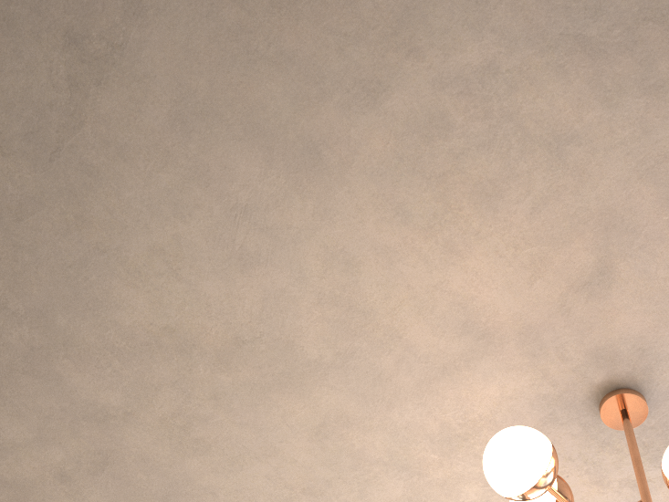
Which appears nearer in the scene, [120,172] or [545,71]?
[545,71]

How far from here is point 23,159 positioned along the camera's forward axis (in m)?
2.82

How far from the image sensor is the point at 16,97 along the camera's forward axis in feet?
8.94

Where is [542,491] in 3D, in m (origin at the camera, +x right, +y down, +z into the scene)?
(0.52, 0.60, 1.94)

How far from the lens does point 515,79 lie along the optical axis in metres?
2.45

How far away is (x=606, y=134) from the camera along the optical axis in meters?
2.48

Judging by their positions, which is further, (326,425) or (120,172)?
(326,425)

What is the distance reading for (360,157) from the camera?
8.64 ft

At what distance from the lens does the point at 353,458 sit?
320 centimetres

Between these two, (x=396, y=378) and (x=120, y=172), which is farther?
(x=396, y=378)

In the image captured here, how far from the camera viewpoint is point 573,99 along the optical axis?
2449mm

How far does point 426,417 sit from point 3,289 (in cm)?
167

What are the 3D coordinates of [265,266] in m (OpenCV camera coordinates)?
(-0.24, 0.06, 2.87)

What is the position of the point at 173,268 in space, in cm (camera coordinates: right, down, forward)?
(-57, 7, 293)

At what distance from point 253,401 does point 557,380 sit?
1.17 metres

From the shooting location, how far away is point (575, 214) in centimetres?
261

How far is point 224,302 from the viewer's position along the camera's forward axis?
9.71 feet

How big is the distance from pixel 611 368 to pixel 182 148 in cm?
168

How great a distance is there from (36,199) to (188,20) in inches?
34.1

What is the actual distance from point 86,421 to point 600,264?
212 centimetres

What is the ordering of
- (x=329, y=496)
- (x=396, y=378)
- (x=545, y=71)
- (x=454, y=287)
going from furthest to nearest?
(x=329, y=496)
(x=396, y=378)
(x=454, y=287)
(x=545, y=71)

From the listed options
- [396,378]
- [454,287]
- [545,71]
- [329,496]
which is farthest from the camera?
[329,496]

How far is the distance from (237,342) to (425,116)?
43.8 inches
